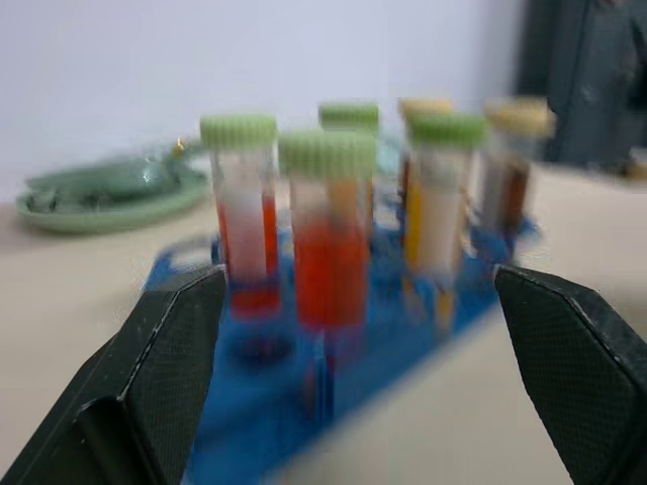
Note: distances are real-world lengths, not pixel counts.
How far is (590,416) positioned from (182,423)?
0.232 feet

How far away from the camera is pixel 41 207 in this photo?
1.326ft

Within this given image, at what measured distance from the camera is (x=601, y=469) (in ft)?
0.209

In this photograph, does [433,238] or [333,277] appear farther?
[433,238]

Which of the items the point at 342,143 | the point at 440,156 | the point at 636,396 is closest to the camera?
the point at 636,396

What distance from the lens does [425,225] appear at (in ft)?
0.649

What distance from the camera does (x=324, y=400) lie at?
172 mm

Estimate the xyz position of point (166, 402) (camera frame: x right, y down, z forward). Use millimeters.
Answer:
(-26, 26, 66)

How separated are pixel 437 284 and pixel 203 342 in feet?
0.501

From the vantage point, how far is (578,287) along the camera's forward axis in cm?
7.6

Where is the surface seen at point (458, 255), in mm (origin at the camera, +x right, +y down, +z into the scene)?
(70, 6, 208)

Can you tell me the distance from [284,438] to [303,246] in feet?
0.255

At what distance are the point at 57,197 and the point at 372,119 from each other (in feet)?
1.209

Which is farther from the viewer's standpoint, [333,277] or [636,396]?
[333,277]

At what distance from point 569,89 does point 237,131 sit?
3.330 ft

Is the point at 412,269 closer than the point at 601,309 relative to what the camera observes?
No

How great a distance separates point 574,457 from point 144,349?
7.7cm

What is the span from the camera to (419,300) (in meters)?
0.218

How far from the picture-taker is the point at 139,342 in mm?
63

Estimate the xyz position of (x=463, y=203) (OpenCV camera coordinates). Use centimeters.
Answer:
(6.9, -2.0, 19.6)

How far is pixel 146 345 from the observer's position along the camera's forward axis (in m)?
0.062

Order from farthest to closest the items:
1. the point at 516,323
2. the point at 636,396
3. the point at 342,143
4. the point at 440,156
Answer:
the point at 440,156, the point at 342,143, the point at 516,323, the point at 636,396

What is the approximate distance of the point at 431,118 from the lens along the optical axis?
0.182 meters
